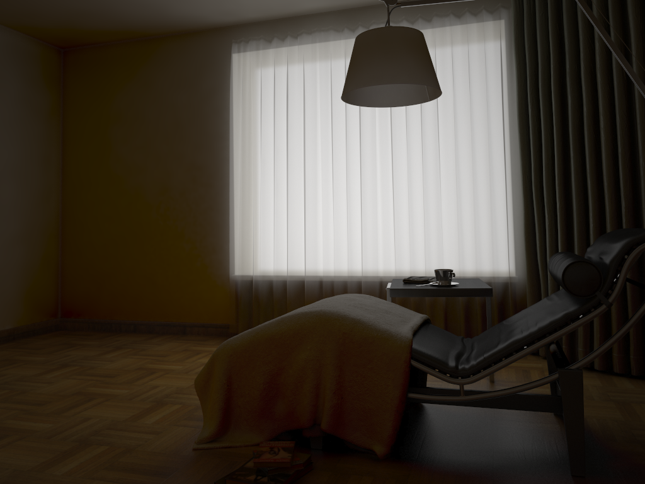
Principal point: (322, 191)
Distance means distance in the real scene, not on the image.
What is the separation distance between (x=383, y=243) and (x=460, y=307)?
2.21 feet

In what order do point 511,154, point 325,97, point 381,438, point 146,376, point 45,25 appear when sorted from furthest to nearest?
point 45,25 > point 325,97 > point 511,154 > point 146,376 > point 381,438

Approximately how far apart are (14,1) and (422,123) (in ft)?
9.86

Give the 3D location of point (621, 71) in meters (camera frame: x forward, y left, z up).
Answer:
(3.00, -1.61, 0.65)

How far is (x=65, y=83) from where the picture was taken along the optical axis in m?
4.96

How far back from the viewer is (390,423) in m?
1.97

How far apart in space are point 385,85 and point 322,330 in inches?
49.0

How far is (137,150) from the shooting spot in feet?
15.4

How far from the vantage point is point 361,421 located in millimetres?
2030

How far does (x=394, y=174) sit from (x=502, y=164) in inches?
28.6

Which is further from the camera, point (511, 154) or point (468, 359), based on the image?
point (511, 154)

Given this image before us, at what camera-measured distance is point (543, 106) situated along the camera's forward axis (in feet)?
11.2

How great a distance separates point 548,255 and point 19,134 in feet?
13.4

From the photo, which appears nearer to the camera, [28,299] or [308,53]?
[308,53]

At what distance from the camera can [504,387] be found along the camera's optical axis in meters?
2.83

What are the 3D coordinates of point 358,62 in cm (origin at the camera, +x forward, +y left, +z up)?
(240, -16, 56)

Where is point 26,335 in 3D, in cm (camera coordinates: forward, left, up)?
(449, 239, -116)

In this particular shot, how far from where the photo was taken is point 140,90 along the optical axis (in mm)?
4712

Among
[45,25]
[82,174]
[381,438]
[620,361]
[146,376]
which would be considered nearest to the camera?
[381,438]

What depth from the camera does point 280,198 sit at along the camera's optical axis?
4.18 meters

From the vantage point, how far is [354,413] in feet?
6.70

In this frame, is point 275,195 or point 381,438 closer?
point 381,438

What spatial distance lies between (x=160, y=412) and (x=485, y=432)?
1.43 metres
